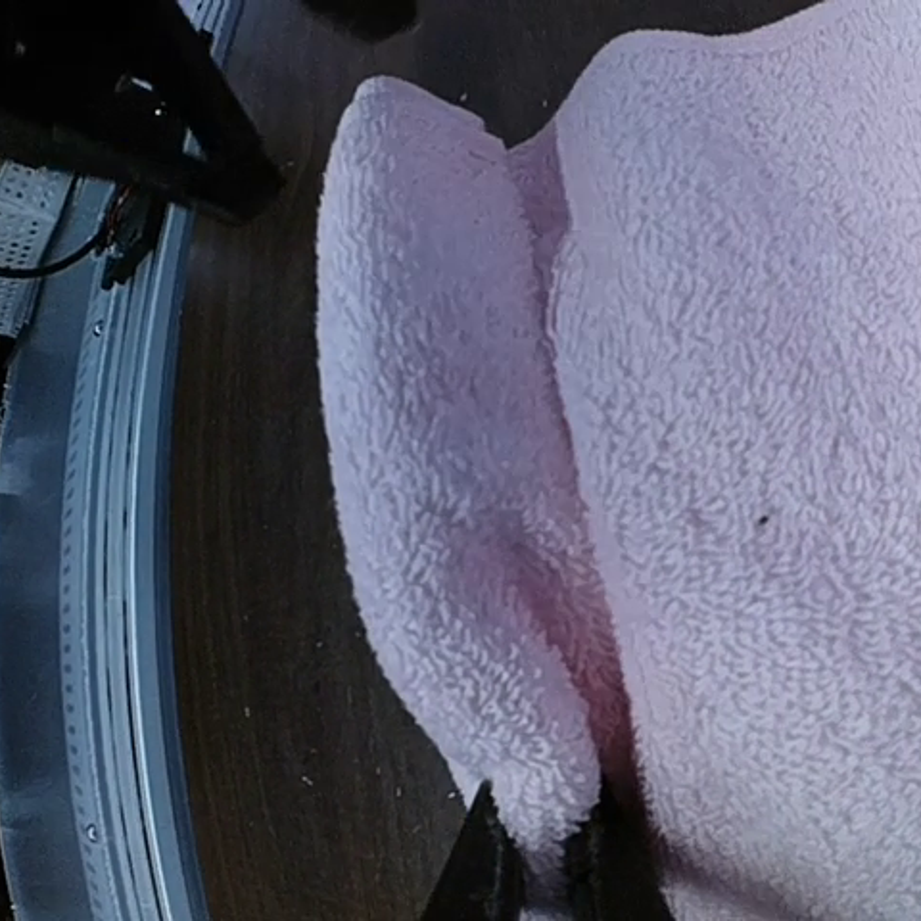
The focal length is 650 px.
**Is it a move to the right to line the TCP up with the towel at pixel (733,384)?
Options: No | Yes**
Yes

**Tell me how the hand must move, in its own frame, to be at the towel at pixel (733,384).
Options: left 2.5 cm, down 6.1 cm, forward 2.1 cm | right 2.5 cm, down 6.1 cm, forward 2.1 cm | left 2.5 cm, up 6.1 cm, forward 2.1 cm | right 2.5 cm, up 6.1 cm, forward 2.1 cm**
right 2.5 cm, up 6.1 cm, forward 2.1 cm

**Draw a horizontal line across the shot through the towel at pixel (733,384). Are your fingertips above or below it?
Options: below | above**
below

